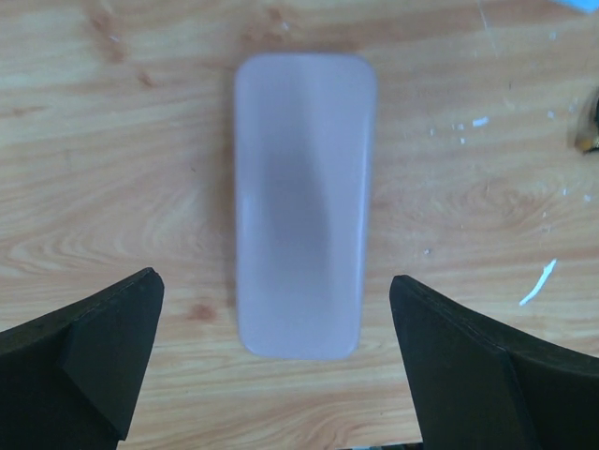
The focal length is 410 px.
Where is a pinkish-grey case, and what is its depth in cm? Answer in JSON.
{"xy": [304, 93], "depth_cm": 19.2}
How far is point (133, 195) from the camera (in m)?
0.237
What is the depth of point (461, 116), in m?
0.221
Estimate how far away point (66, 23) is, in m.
0.214
